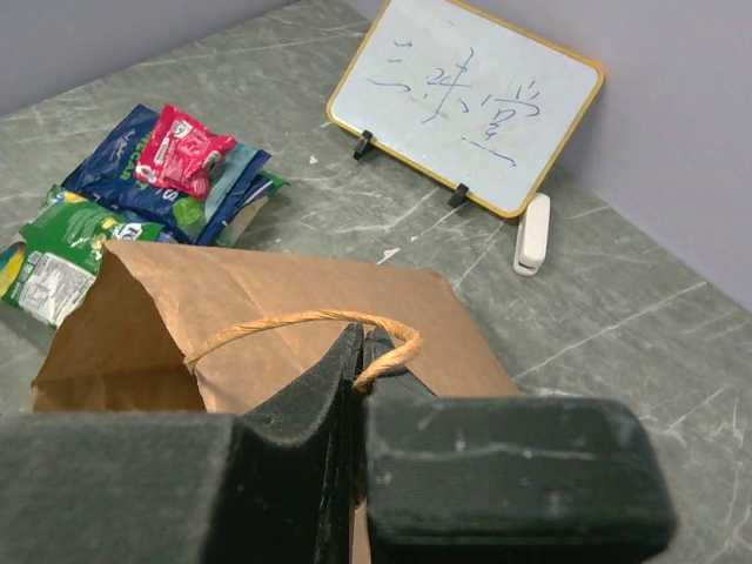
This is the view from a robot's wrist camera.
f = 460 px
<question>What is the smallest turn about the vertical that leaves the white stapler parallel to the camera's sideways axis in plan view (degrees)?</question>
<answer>roughly 77°</answer>
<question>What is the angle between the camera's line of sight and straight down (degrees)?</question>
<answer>roughly 29°</answer>
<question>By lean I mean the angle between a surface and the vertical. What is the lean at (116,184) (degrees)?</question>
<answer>roughly 79°</answer>
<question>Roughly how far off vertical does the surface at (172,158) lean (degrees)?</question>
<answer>roughly 47°</answer>
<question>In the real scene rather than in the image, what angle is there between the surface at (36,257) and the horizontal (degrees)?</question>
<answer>roughly 15°</answer>
